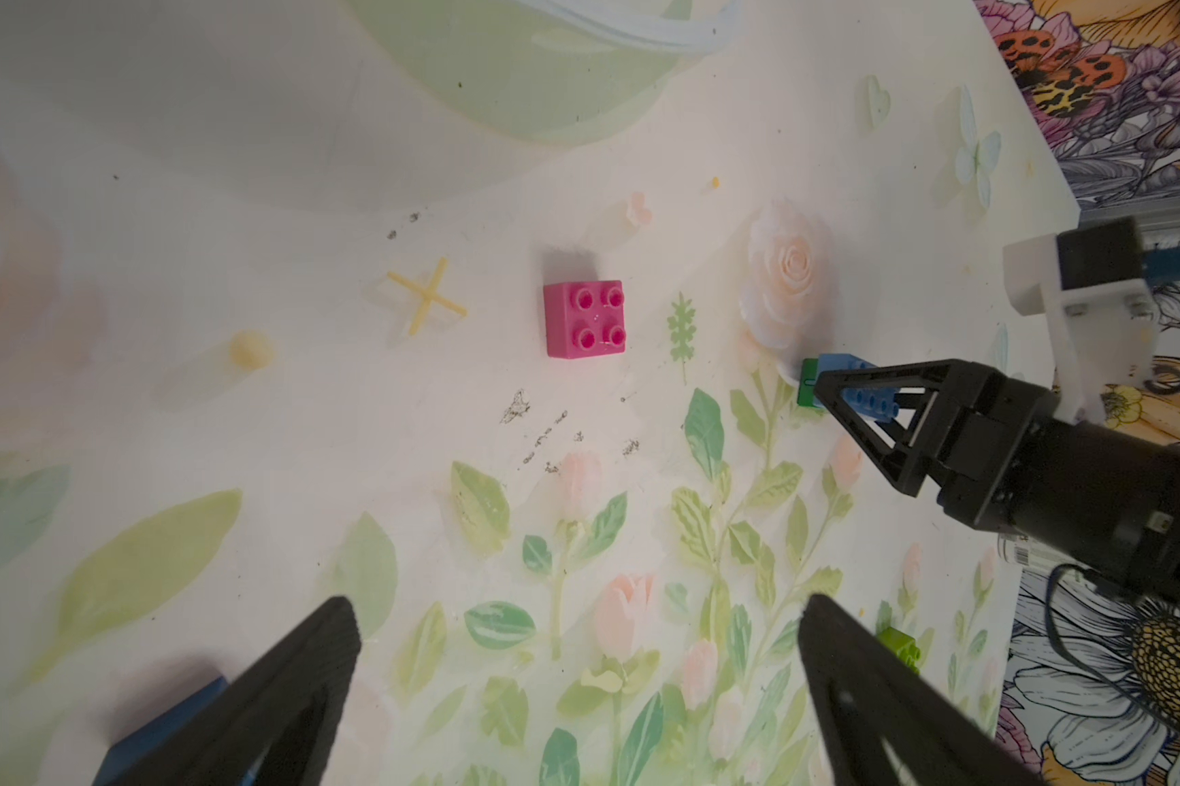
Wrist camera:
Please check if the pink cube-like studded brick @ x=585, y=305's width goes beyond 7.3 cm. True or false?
false
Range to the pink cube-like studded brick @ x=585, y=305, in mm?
roughly 201 mm
